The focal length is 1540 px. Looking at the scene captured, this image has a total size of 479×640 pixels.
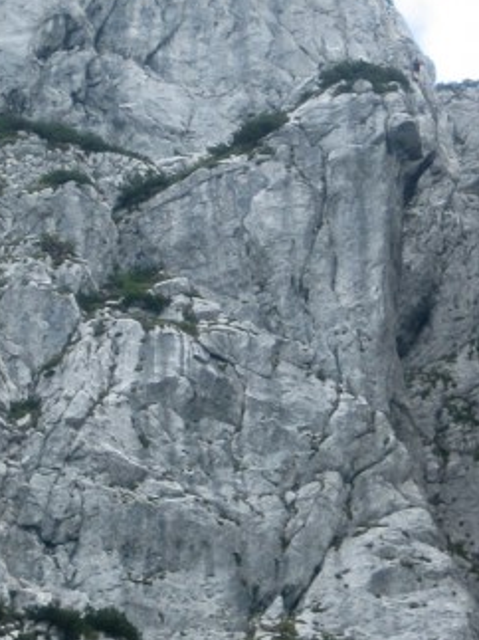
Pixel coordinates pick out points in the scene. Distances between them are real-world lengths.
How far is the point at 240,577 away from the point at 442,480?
16.1 metres

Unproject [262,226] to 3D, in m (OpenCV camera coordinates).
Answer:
(1.13, -4.65, 76.71)

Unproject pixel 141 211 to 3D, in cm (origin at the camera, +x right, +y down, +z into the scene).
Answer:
(-506, -561, 7909)

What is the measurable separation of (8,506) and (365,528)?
15.1 meters

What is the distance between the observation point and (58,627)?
5807 cm

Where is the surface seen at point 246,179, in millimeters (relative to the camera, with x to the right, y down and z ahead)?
(353, -7198, 78591)

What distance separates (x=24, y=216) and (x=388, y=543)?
24860 millimetres

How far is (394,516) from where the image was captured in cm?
6634

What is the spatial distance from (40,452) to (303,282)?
17.0 m

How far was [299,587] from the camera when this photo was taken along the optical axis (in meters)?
63.2

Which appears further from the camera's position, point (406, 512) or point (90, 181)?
point (90, 181)

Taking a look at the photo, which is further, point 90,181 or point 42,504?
point 90,181

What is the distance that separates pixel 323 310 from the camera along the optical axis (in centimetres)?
7377

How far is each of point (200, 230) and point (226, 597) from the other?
21.7m

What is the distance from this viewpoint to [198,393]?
6855 centimetres

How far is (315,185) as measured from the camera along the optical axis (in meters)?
78.0

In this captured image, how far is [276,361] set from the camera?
234ft

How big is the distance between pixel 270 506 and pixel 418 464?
10237 millimetres

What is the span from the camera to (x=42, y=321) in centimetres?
7050

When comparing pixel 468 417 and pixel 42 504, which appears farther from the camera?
pixel 468 417

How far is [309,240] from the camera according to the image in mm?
76137
